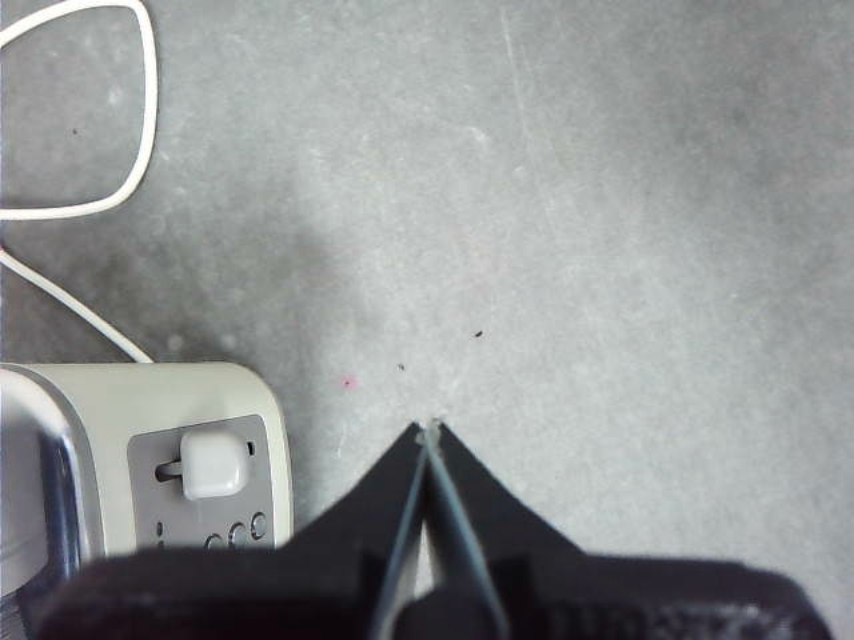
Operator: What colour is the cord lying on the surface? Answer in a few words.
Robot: White or off-white.
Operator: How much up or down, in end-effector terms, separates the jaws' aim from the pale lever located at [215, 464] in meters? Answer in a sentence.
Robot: Jog 0.077m down.
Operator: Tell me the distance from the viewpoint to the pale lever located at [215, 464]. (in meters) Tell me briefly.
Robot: Depth: 0.254m.
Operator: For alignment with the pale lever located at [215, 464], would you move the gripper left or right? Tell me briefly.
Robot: Confirmed: left.
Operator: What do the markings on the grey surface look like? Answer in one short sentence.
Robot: The surface is mottled, with faint pale scratches and a few tiny dark specks.
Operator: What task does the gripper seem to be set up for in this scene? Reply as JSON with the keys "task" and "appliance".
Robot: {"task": "operating or handling the appliance, possibly by pressing its lever", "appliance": "toaster"}
